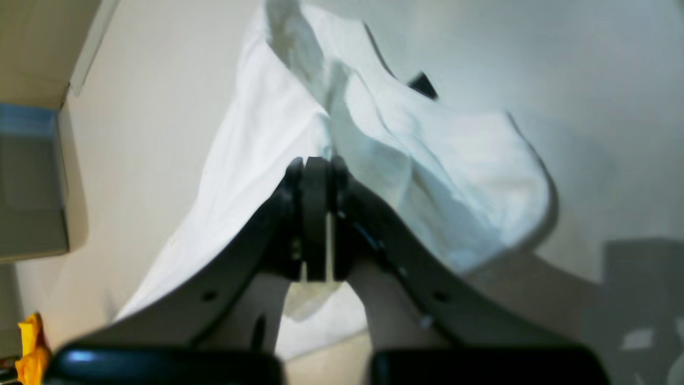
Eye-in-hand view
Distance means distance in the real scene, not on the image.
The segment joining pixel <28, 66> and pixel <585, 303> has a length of 878 mm.
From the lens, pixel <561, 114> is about 154 mm away.
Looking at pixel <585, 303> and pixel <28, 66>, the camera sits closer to pixel <585, 303>.
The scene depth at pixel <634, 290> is 139 mm.
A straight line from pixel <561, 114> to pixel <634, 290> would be 93 mm long.
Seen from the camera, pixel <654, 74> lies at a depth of 134 mm.
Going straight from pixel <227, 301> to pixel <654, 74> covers 200 mm.
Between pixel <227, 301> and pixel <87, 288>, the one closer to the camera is pixel <227, 301>.
